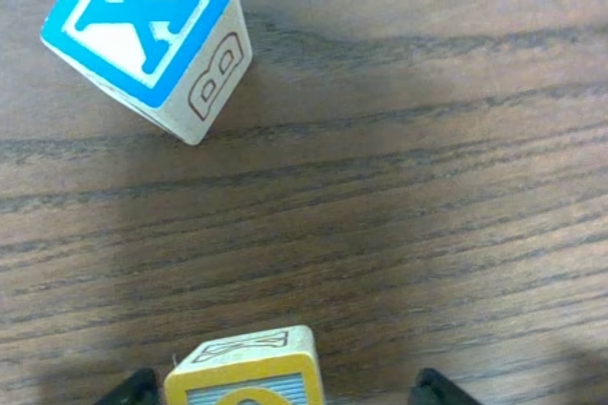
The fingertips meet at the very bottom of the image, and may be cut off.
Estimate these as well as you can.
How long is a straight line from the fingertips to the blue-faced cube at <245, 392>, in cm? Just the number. 1.6
